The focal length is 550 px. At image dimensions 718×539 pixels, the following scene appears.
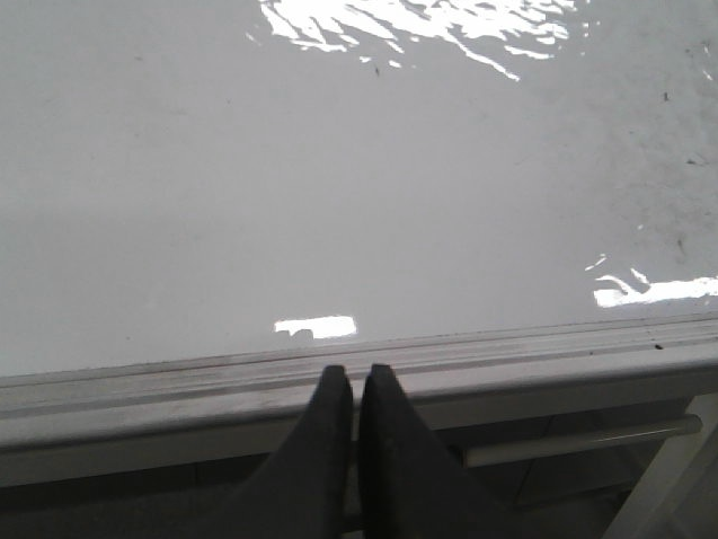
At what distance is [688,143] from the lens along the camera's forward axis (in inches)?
8.56

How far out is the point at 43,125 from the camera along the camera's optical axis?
16.6 cm

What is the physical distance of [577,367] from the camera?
0.644 ft

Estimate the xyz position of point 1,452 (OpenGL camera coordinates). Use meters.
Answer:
(-0.095, -0.049, -0.151)

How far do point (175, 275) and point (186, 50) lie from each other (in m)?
0.072

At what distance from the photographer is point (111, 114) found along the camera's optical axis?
0.171 meters

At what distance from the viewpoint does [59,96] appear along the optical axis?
167 millimetres

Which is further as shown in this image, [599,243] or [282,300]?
[599,243]

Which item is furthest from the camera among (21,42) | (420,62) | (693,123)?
(693,123)

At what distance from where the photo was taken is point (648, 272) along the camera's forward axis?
210mm

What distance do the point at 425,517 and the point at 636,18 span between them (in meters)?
0.220

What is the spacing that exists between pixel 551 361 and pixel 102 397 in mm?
145

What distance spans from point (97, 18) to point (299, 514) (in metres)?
0.166

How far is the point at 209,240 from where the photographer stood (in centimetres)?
17.5

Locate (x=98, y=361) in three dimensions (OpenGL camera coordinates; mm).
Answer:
(-77, -27, -167)

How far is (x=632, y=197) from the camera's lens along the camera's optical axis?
0.691 ft

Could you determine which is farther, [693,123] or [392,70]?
[693,123]

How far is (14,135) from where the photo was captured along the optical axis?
6.48 inches

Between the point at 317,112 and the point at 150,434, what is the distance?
0.112 m

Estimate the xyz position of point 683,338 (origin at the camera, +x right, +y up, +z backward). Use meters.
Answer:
(0.120, -0.025, -0.208)

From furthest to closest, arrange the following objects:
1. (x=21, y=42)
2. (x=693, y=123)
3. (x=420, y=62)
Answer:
1. (x=693, y=123)
2. (x=420, y=62)
3. (x=21, y=42)

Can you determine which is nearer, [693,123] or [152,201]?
[152,201]

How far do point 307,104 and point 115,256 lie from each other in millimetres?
78
